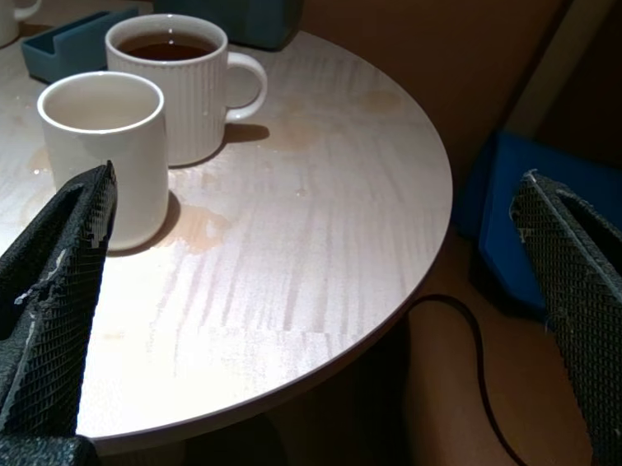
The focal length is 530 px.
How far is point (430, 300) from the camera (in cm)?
74.4
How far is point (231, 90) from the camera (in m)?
0.48
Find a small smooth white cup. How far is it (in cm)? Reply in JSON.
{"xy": [102, 117], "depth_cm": 34.5}
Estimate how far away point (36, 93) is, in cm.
51.1
